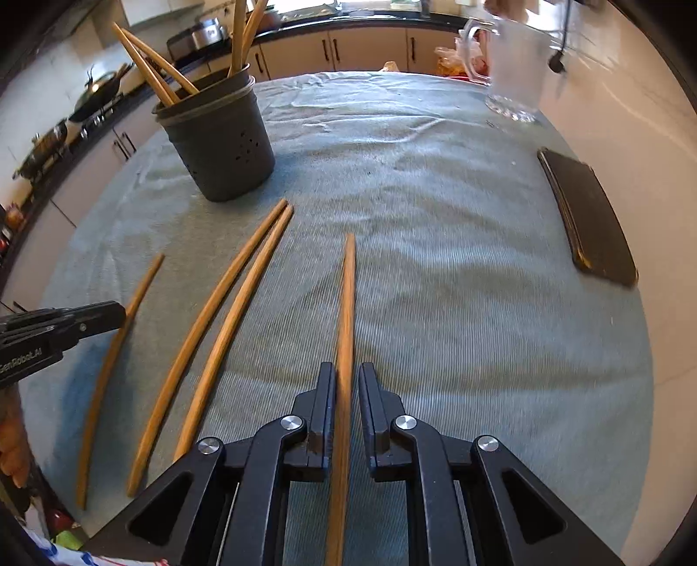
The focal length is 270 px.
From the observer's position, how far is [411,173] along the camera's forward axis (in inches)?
7.48

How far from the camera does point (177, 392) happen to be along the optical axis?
130 millimetres

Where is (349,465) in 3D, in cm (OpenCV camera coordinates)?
(0.2, 7.5, 10.6)

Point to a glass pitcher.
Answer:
(514, 65)

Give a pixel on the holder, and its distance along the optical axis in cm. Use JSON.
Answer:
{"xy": [222, 148], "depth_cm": 15.7}

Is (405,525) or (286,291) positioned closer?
(405,525)

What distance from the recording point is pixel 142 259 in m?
0.186

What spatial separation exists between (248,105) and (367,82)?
27.1 centimetres

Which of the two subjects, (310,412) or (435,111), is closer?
(310,412)

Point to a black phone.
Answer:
(588,222)

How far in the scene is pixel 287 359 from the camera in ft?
0.442

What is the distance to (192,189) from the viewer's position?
0.220 m

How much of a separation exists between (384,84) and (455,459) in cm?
43.7

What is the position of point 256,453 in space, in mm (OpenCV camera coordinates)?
(-23, 41, 61)

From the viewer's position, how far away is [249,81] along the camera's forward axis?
13.5 centimetres

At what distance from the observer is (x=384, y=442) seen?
7.2 centimetres

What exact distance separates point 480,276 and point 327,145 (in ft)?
0.590

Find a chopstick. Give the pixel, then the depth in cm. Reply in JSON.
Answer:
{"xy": [347, 305], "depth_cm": 14.3}

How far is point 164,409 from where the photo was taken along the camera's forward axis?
0.124 metres

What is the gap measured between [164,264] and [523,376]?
0.843 ft

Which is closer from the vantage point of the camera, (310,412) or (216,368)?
(310,412)
